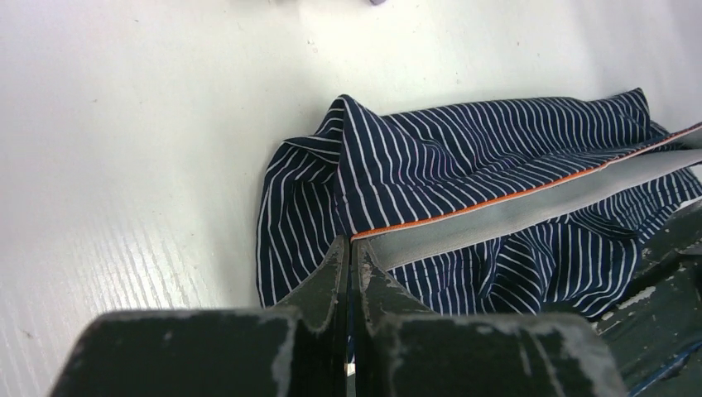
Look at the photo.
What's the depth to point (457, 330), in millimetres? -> roughly 33 millimetres
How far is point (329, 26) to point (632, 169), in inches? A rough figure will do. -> roughly 8 inches
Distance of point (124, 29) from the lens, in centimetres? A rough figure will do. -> roughly 18 centimetres
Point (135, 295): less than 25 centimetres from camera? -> yes
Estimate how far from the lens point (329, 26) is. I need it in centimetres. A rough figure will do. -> roughly 22 centimetres
